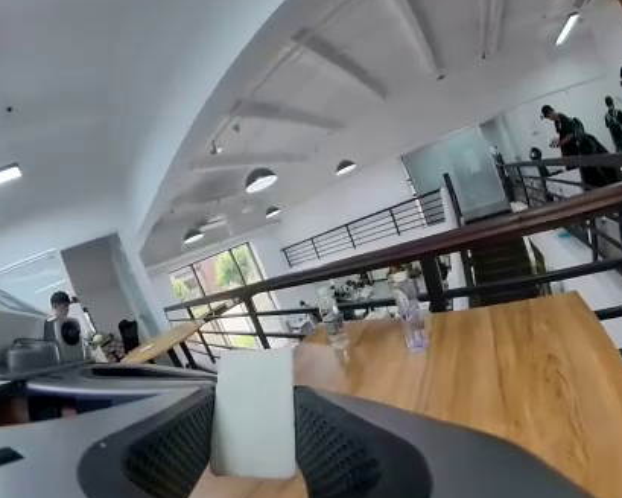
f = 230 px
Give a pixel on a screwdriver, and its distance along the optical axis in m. not in the image
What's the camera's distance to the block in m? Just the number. 0.08
